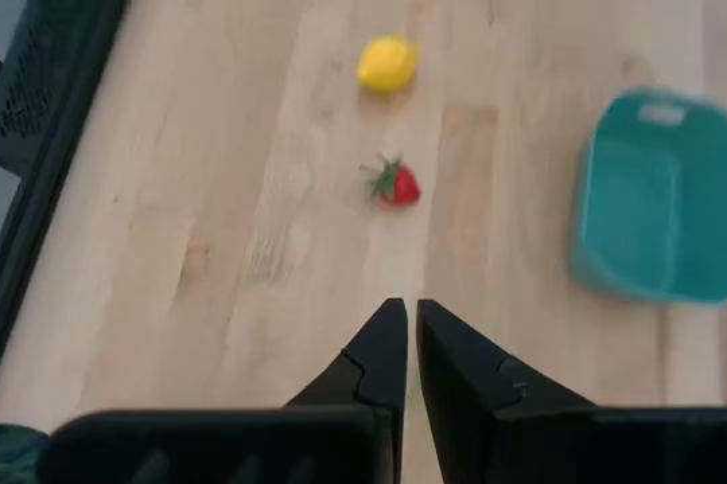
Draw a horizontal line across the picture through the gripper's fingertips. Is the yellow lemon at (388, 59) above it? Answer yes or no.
Yes.
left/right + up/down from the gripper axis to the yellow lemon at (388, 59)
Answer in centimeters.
0.1 left / 7.7 up
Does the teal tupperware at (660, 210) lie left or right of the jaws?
right
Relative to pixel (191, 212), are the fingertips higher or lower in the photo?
Lower.
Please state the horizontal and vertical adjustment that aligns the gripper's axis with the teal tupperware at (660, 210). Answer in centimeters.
22.5 right / 3.9 down
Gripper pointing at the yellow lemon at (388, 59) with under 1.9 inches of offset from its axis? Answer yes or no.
No.
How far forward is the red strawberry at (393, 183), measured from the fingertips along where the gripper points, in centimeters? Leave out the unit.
23.0
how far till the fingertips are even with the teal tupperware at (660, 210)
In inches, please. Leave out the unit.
9.9
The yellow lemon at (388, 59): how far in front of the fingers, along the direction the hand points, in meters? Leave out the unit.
0.283
